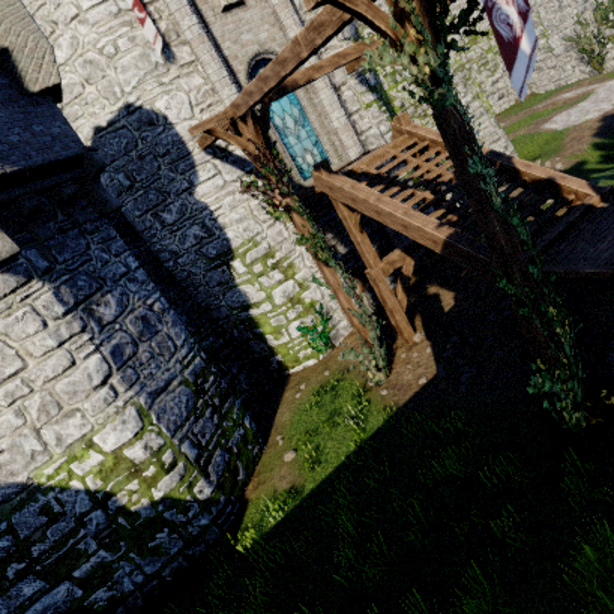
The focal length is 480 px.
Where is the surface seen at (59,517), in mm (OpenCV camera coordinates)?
(-4677, 4037, 9793)

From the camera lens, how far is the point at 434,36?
223 inches

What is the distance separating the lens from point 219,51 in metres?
14.3

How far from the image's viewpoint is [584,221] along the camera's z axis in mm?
9273

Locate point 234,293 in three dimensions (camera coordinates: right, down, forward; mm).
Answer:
(-2244, -433, 15934)

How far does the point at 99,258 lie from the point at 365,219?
8946 mm

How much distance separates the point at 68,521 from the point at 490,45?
3697 centimetres

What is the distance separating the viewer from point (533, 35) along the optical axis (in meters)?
6.06

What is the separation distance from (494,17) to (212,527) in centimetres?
1099

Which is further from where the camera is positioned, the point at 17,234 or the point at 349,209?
the point at 349,209

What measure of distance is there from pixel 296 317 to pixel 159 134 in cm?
674

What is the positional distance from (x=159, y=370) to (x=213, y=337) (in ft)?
16.1

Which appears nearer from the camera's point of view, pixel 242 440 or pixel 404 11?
pixel 404 11

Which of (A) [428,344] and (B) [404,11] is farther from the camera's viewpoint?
(A) [428,344]

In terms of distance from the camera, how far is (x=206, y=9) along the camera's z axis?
1409 cm

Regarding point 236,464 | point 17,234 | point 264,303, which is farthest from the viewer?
point 264,303

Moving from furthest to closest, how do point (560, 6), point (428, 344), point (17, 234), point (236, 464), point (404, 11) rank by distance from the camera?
point (560, 6) > point (428, 344) > point (236, 464) > point (17, 234) > point (404, 11)

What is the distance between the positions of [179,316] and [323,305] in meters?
4.62

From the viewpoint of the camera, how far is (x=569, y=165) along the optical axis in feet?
59.0

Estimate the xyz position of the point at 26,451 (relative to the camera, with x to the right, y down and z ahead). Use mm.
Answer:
(-5109, 2666, 9493)

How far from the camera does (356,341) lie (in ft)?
52.6

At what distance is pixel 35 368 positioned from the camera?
9.45 metres

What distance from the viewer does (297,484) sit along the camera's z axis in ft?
36.7
